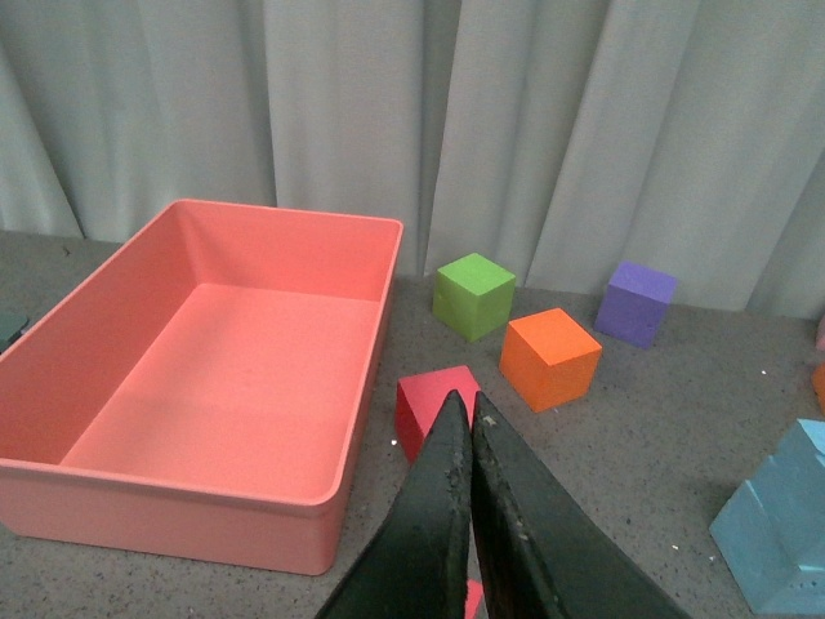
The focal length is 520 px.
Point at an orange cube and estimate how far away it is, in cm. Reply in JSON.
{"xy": [551, 357], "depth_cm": 44.0}
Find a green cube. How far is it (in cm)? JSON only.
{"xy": [475, 295], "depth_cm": 51.9}
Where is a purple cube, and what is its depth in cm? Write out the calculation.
Position in the image: (637, 303)
Opposite edges: (621, 339), (648, 268)
Size in pixels = √((648 - 621)² + (339 - 268)²) = 76 px
Physical size ≈ 8.4 cm
Depth = focal length × physical size / size in pixels = 520 × 8.4 / 76 = 57.5 cm
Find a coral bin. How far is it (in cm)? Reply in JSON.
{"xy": [310, 387], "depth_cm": 47.7}
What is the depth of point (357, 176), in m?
0.59
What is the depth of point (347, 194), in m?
0.60
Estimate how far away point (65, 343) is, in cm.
39.3
